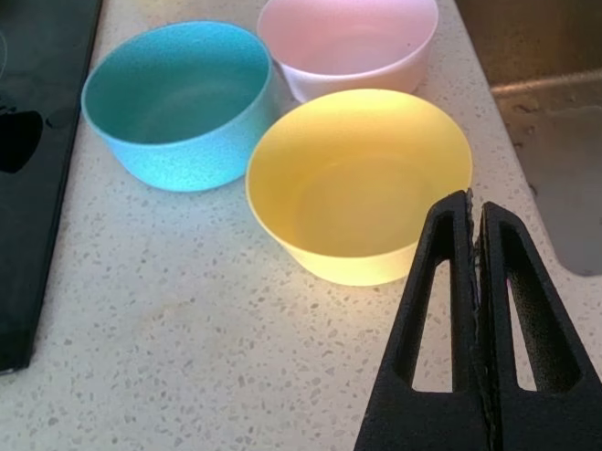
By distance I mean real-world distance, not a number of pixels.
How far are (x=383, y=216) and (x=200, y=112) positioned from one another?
0.527 ft

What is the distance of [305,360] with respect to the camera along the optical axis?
0.31m

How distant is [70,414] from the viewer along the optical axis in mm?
321

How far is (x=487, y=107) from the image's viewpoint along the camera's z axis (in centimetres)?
38.2

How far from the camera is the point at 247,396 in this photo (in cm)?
30.5

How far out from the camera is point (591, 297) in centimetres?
29.4

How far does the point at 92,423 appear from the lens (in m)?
0.32

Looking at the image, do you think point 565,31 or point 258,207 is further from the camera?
point 565,31

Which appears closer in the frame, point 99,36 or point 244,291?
point 244,291

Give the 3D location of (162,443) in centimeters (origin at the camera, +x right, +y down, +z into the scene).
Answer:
(-6.5, 10.6, 30.2)

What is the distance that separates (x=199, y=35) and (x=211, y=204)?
123 millimetres

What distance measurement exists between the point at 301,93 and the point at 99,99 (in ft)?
0.41

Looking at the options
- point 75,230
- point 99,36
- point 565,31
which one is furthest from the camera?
point 565,31

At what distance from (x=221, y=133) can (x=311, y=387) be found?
0.15 m

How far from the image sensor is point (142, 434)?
0.31 metres

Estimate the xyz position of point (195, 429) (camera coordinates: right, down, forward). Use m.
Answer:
(-0.050, 0.100, 0.301)

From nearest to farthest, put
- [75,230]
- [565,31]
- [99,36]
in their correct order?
1. [75,230]
2. [99,36]
3. [565,31]

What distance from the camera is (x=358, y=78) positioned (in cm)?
37.1

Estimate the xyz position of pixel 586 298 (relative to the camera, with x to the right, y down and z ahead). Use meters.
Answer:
(0.152, 0.039, 0.294)

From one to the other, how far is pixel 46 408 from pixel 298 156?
188 mm

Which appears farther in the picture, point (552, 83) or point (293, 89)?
point (552, 83)

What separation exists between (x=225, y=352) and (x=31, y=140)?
0.742 ft

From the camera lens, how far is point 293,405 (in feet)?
0.97
